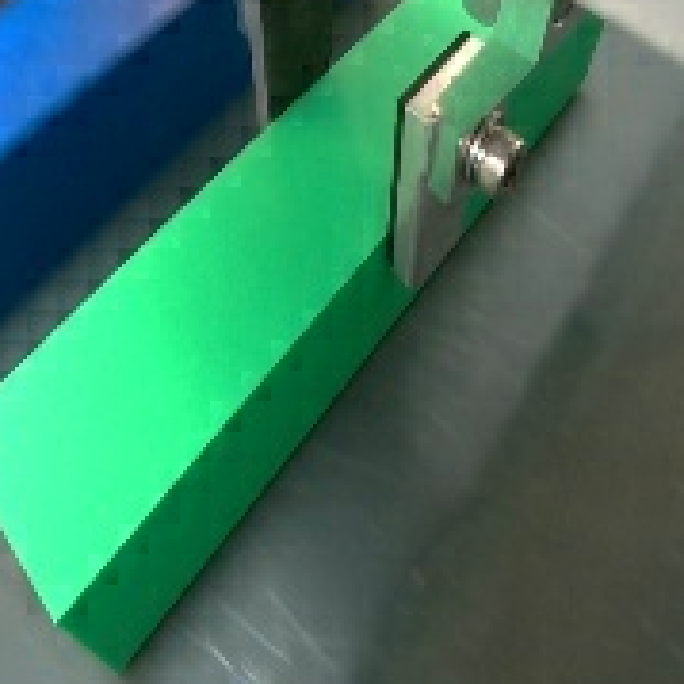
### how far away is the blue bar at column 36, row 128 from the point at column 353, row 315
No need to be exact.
9 cm.

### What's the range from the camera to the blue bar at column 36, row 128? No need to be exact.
14 cm.

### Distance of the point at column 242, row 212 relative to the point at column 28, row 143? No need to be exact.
6 cm.

